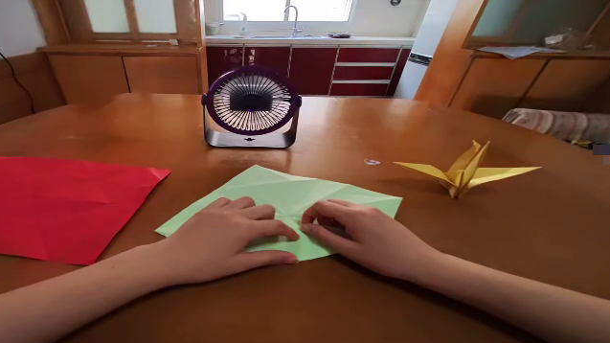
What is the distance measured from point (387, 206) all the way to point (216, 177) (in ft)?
0.756

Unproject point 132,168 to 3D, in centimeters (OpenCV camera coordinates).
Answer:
(-25.2, -0.4, 40.6)

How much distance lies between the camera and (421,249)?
0.932 ft

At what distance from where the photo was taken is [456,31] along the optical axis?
6.239 feet

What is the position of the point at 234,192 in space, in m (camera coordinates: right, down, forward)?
(-0.093, 0.037, 0.389)

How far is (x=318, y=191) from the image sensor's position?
41.1 centimetres

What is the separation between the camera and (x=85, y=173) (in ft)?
1.240

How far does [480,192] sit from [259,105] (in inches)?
14.25

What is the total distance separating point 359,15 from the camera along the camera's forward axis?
10.711 ft

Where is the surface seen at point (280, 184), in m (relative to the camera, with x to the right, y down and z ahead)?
(-0.036, 0.023, 0.418)

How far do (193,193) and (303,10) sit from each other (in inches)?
140.11

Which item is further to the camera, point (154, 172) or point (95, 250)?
point (154, 172)

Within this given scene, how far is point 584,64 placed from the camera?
2050mm

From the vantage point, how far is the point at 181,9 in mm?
1572

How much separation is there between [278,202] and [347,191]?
0.300 feet

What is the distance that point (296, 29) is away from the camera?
10.030 ft

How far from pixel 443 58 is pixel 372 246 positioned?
84.37 inches

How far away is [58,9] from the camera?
1399 mm

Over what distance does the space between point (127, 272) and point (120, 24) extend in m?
2.071
